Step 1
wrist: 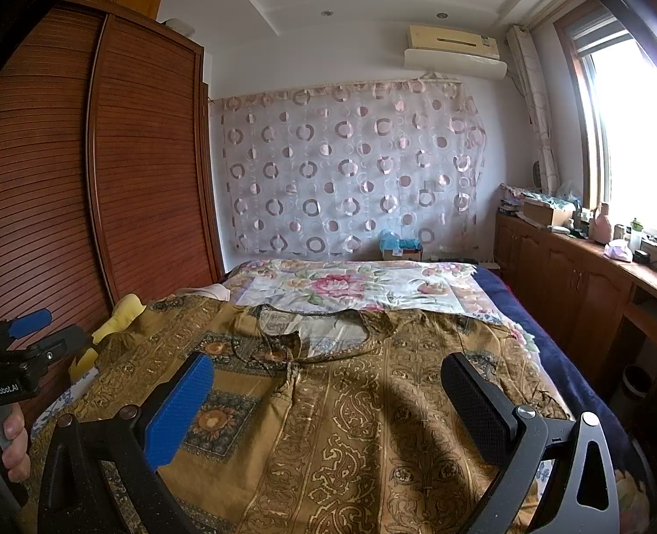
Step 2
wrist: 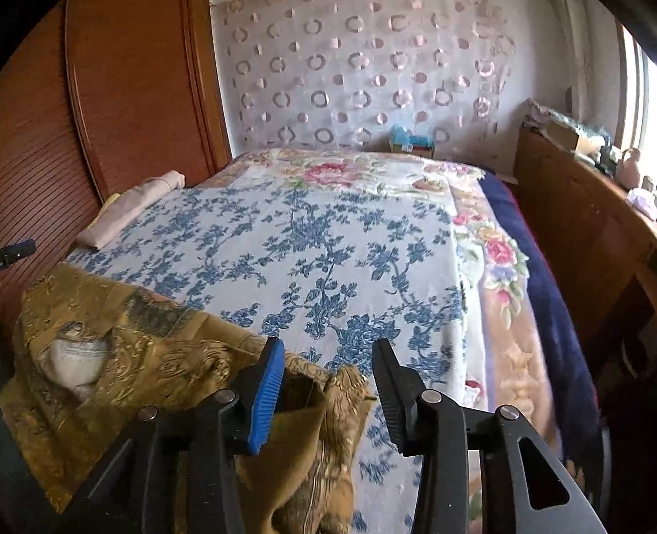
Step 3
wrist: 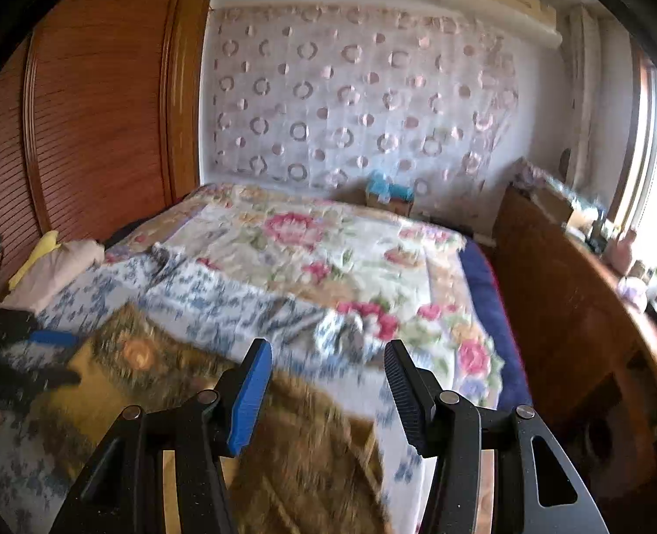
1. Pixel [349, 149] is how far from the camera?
Its depth is about 169.1 cm.
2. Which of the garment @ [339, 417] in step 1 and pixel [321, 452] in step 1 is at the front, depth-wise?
Looks like pixel [321, 452] in step 1.
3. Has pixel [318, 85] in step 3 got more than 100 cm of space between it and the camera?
Yes
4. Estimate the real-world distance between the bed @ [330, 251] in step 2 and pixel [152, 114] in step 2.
About 109.9 cm, straight-line.
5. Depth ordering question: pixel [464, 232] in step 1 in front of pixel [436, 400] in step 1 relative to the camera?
No
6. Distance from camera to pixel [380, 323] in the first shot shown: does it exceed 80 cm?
No
